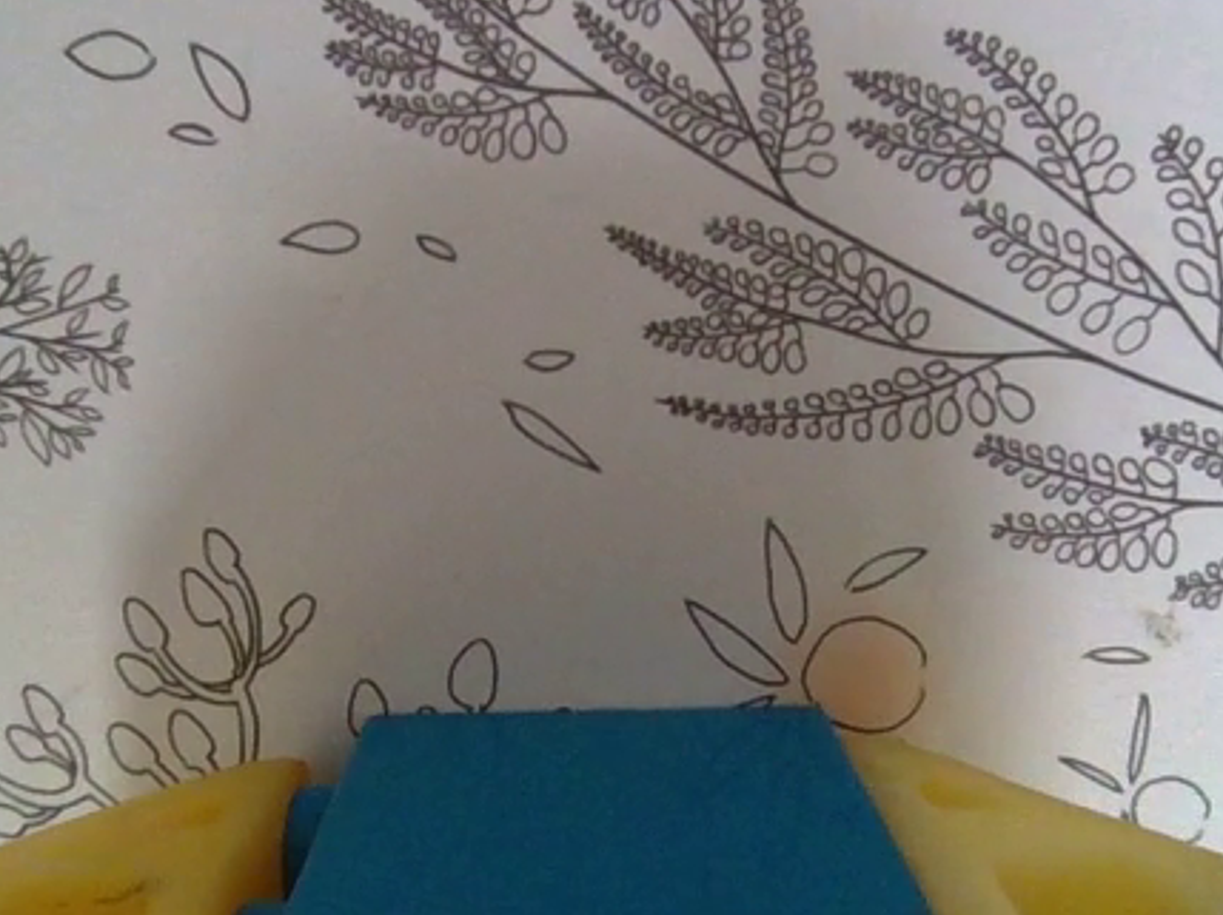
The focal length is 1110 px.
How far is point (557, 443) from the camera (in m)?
0.09
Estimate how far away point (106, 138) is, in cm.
8.8
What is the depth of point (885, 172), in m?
0.09
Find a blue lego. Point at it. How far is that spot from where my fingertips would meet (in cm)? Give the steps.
Where the fingertips would meet: at (575, 804), depth ≈ 9.4 cm
Blue lego: at (591, 893), depth ≈ 6.9 cm
Forward = object depth - fingertip depth = 6.9 - 9.4 = -2.5 cm
Right of the fingertips ≈ 0.1 cm
Down from the fingertips ≈ -0.4 cm
Total distance = √(forward² + right² + down²) = √((-2.5)² + 0.1² + (-0.4)²) = 2.5 cm
